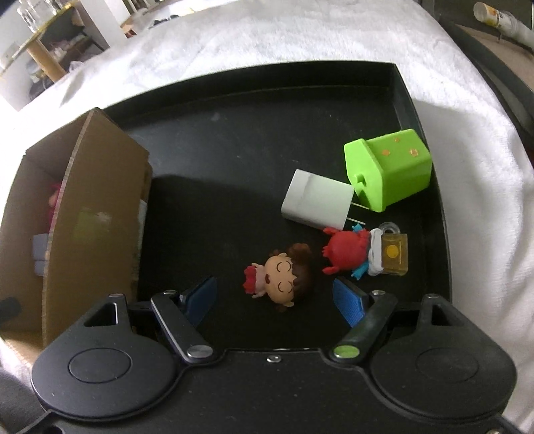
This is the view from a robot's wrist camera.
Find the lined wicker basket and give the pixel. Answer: There isn't a lined wicker basket in this view.
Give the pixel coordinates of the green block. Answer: (389, 170)
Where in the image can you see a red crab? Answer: (345, 250)
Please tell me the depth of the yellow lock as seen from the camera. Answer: Around 0.149m.
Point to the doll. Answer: (284, 275)
